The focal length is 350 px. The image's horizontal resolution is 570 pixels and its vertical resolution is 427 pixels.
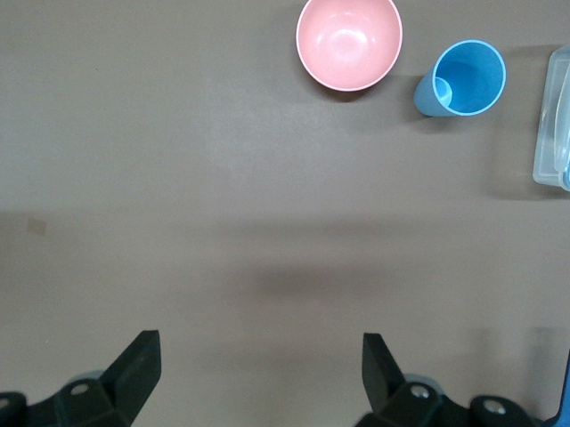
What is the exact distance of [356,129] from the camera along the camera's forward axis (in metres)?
0.505

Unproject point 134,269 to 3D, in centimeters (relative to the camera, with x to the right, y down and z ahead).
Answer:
(-24.2, 8.6, 54.5)

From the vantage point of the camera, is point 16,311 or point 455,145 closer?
point 455,145

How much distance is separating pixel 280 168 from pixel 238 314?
0.792 feet

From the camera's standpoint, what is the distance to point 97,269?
0.546 m

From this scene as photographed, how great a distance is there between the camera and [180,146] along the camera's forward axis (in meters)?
0.515

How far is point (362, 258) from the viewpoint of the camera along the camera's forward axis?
20.98 inches

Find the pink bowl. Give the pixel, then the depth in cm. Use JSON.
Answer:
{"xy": [348, 43], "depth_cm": 47.6}

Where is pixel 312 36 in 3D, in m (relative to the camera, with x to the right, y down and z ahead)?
(0.034, -0.243, 0.464)

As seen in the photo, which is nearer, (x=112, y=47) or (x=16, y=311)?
(x=112, y=47)

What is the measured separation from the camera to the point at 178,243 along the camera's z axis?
0.537 meters

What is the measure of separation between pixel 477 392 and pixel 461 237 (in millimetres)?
264

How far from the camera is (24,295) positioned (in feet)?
1.825

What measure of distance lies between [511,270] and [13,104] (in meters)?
0.800

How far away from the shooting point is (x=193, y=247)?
0.537 m

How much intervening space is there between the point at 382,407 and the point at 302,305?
17.58 inches

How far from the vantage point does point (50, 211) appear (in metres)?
0.534

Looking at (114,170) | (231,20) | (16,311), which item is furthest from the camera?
(16,311)

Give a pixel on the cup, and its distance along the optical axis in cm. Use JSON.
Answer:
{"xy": [465, 80], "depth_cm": 45.1}
